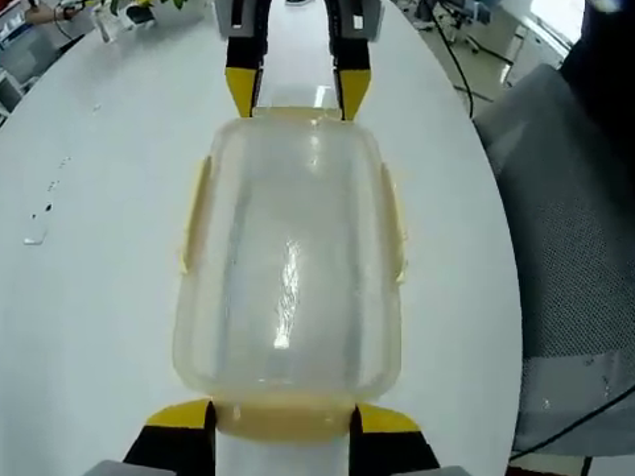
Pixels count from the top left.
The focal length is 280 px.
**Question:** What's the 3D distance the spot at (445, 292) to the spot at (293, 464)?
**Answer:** ~19.7 centimetres

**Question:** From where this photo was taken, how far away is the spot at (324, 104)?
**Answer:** ~32.8 centimetres

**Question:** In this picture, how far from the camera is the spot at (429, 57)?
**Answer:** ~44.1 centimetres

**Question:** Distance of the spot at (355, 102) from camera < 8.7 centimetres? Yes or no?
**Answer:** No

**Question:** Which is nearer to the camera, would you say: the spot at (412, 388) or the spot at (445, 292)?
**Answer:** The spot at (412, 388)

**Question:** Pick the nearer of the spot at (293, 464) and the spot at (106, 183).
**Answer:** The spot at (293, 464)

